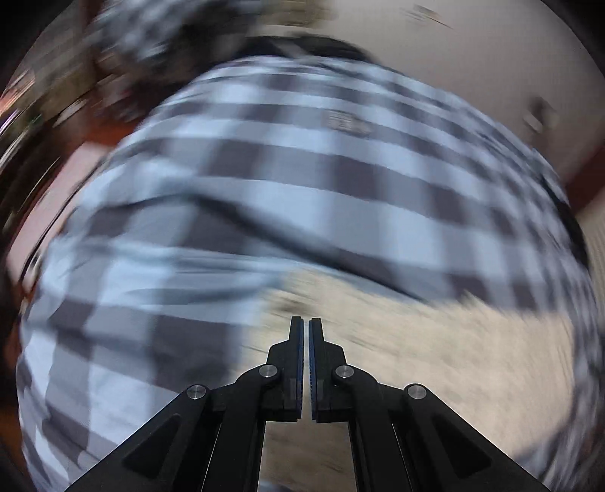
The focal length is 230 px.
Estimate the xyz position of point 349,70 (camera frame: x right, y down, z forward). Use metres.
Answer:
(0.122, -0.541, 0.486)

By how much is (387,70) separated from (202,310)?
81.0cm

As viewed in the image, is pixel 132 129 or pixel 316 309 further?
pixel 132 129

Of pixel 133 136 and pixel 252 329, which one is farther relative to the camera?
pixel 133 136

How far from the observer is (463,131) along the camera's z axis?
0.452 metres

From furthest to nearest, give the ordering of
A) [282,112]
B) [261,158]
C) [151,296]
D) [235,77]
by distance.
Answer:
[235,77] > [282,112] > [261,158] > [151,296]

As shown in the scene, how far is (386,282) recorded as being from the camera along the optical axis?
0.701ft

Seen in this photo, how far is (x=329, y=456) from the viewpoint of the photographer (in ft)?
0.434

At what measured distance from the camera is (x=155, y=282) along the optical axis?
0.582ft

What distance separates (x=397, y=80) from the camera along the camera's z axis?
0.510 m

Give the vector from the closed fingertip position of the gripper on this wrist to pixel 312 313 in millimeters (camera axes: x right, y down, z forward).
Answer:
(5, 8, 59)

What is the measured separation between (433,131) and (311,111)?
286mm

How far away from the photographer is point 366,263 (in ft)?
0.717

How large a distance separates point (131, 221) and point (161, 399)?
0.611 feet

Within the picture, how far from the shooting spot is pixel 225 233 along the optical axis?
21.4cm

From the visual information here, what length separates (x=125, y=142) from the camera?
264mm

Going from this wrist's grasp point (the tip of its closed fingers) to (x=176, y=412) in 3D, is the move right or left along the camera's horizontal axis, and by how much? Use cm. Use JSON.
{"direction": "left", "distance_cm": 4.0}

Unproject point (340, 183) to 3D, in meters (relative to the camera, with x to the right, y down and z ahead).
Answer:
(0.041, -0.094, 0.267)

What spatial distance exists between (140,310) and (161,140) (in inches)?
9.88

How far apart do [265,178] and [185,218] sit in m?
0.099

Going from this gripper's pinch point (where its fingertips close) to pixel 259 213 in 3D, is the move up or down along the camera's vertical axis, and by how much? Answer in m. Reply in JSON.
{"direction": "up", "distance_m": 0.083}

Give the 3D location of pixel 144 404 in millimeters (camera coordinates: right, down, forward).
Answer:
(-137, 119, 134)

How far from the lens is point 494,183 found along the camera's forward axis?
1.213ft

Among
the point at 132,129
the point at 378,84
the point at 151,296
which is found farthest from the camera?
the point at 132,129

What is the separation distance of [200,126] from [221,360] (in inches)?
12.74

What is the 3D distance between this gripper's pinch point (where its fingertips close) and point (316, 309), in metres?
0.062

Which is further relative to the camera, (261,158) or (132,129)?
(132,129)
